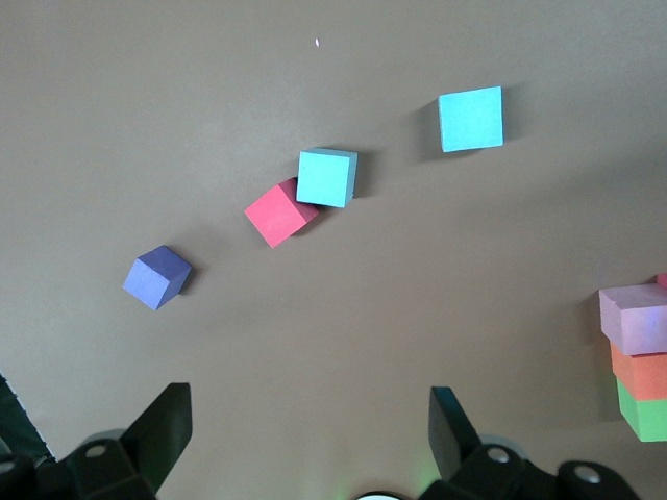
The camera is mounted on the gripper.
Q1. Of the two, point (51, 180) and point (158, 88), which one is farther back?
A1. Point (51, 180)

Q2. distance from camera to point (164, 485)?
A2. ~31.3 inches

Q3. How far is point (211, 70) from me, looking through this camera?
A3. ~20.4 inches

